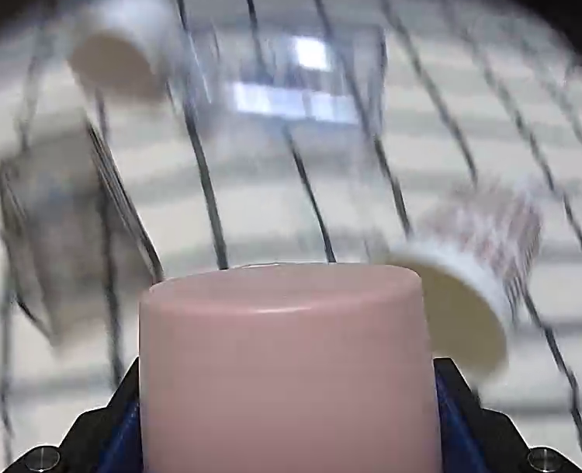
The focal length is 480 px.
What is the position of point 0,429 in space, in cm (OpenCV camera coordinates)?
(-14.1, 9.3, 18.6)

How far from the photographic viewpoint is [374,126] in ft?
1.016

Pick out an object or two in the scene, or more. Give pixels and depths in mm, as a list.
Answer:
- pink cup [290, 464]: 69 mm
- checked cloth [569, 154]: 310 mm

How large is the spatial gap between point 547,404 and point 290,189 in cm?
18.6

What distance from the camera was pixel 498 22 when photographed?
0.405 m

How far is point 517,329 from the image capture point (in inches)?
9.14

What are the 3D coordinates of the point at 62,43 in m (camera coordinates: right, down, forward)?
(-0.198, -0.168, 0.356)

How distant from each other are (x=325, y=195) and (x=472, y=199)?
0.304ft

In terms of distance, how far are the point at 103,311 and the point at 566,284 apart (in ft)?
0.854

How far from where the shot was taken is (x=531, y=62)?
14.60 inches

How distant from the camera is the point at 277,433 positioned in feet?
0.230

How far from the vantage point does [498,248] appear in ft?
0.605

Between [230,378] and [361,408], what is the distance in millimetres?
22

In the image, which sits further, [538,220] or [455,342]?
[538,220]

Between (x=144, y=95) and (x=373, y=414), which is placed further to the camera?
(x=144, y=95)

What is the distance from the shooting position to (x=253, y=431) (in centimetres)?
7.0

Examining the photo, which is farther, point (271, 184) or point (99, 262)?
point (271, 184)

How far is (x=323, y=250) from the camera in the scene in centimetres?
25.5
